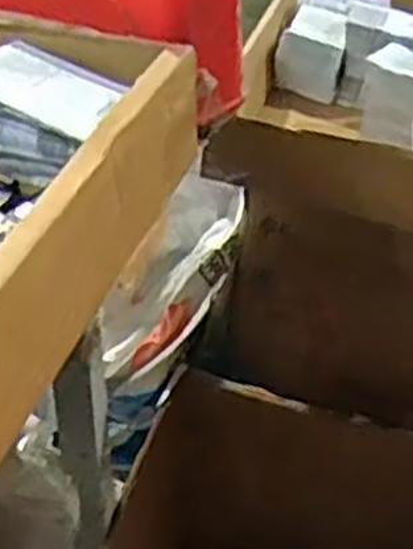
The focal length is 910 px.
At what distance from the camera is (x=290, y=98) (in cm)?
82.1

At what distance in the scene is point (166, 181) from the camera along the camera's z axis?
1.358ft

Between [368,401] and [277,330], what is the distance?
119 millimetres

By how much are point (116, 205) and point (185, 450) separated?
0.586 meters

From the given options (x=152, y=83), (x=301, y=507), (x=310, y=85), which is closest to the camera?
(x=152, y=83)

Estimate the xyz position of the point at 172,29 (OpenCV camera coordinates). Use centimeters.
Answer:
(-1.5, -11.3, 44.2)

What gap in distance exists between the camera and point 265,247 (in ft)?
2.675

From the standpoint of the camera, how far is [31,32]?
43.5 cm

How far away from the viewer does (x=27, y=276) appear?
314 millimetres

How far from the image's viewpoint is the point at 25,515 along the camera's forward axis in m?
0.928

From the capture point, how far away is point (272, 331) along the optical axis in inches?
34.51

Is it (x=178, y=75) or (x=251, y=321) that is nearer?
(x=178, y=75)

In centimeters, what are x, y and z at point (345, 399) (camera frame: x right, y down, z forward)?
(13.8, 12.5, 89.4)

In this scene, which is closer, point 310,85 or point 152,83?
point 152,83

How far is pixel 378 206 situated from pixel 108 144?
36.0cm

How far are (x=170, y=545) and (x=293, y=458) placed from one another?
0.229 metres

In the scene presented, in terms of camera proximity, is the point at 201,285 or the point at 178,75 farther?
the point at 201,285

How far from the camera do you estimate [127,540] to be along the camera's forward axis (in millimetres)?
1005

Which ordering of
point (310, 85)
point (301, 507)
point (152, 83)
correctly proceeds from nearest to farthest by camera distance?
point (152, 83) < point (310, 85) < point (301, 507)

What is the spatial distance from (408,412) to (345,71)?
0.327 metres

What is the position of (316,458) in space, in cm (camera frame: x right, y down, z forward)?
(10.5, 17.6, 85.1)

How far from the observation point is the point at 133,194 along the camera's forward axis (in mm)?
382

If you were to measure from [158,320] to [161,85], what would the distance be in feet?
1.571
